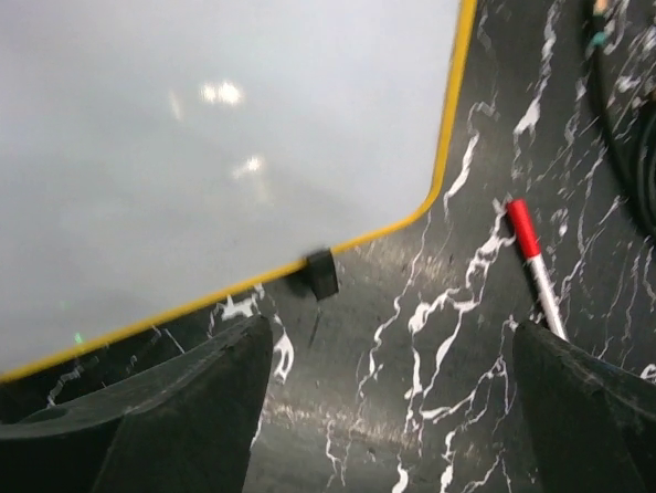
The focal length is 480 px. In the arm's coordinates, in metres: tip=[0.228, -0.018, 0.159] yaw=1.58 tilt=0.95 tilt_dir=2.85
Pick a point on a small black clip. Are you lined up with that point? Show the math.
Small black clip: pixel (319, 260)
Going straight down, the gripper lands at: (298, 301)
Offset right in the picture ≈ 0.002 m
Offset up in the picture ≈ 0.023 m
Picture right, in the arm's axes = (cos(yaw), sin(yaw)) = (cos(1.58), sin(1.58)) = (-0.009, 1.000)
Picture up, in the arm's axes = (-sin(yaw), cos(yaw)) = (-1.000, -0.009)
Move = offset right × picture right + offset up × picture up = 0.002 × (-0.009, 1.000) + 0.023 × (-1.000, -0.009) = (-0.023, 0.002) m
Goal = tip + move = (0.228, -0.018) + (-0.023, 0.002) = (0.205, -0.016) m
Length of the move = √((-0.023)² + 0.002²) = 0.023 m
Lined up (within 0.02 m)? 0.023 ≥ 0.02, so no
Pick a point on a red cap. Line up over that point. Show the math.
Red cap: pixel (518, 212)
Going straight down, the gripper lands at: (298, 301)
Offset right in the picture ≈ 0.147 m
Offset up in the picture ≈ 0.059 m
Picture right, in the arm's axes = (cos(yaw), sin(yaw)) = (cos(1.58), sin(1.58)) = (-0.009, 1.000)
Picture up, in the arm's axes = (-sin(yaw), cos(yaw)) = (-1.000, -0.009)
Move = offset right × picture right + offset up × picture up = 0.147 × (-0.009, 1.000) + 0.059 × (-1.000, -0.009) = (-0.060, 0.146) m
Goal = tip + move = (0.228, -0.018) + (-0.060, 0.146) = (0.168, 0.128) m
Length of the move = √((-0.060)² + 0.146²) = 0.158 m
Lined up to begin with (within 0.02 m)? 0.158 ≥ 0.02, so no
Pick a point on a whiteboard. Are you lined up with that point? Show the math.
Whiteboard: pixel (187, 138)
Going straight down, the gripper lands at: (298, 301)
Offset right in the picture ≈ -0.059 m
Offset up in the picture ≈ 0.062 m
Picture right, in the arm's axes = (cos(yaw), sin(yaw)) = (cos(1.58), sin(1.58)) = (-0.009, 1.000)
Picture up, in the arm's axes = (-sin(yaw), cos(yaw)) = (-1.000, -0.009)
Move = offset right × picture right + offset up × picture up = -0.059 × (-0.009, 1.000) + 0.062 × (-1.000, -0.009) = (-0.061, -0.060) m
Goal = tip + move = (0.228, -0.018) + (-0.061, -0.060) = (0.167, -0.078) m
Length of the move = √((-0.061)² + (-0.060)²) = 0.086 m
Lined up (within 0.02 m)? 0.086 ≥ 0.02, so no
